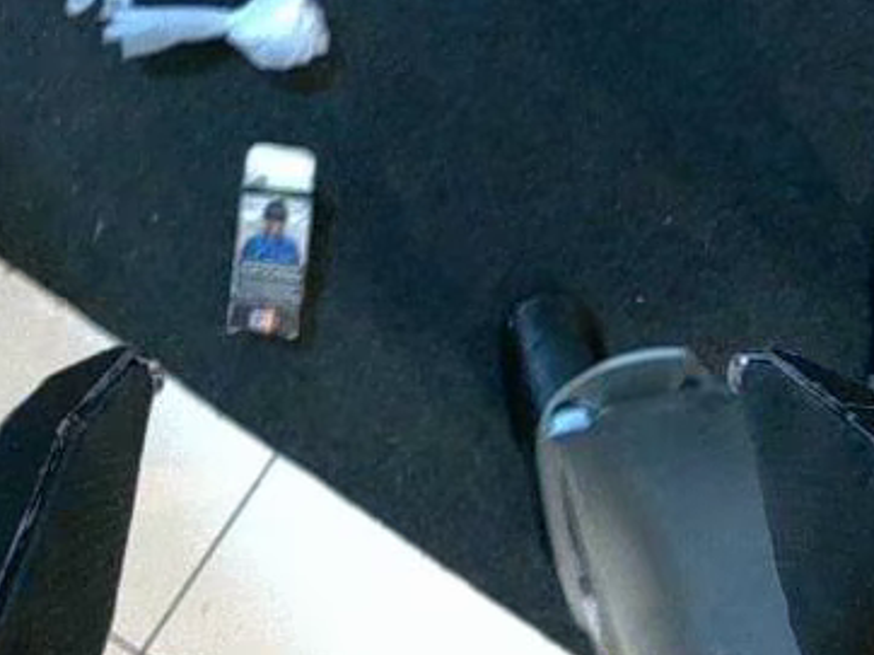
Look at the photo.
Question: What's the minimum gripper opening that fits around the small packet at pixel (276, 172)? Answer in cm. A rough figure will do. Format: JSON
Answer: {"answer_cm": 5}

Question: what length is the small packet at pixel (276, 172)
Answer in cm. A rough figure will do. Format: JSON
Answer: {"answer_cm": 12}

